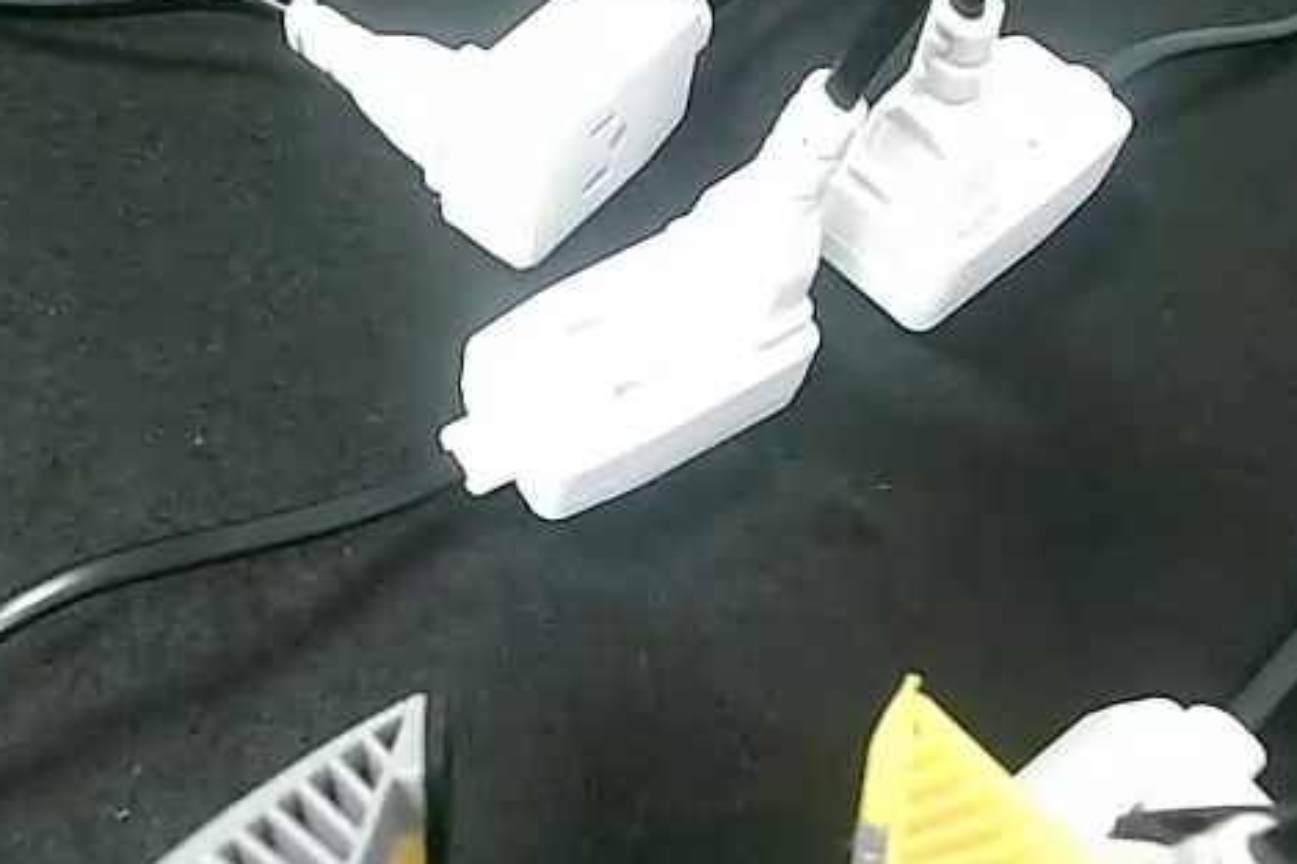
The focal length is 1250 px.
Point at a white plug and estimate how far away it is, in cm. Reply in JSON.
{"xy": [682, 338], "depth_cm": 18.4}
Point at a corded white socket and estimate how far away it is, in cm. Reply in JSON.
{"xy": [983, 150], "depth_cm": 18.5}
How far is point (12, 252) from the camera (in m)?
0.21
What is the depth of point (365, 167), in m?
0.22
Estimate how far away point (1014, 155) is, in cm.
19.9
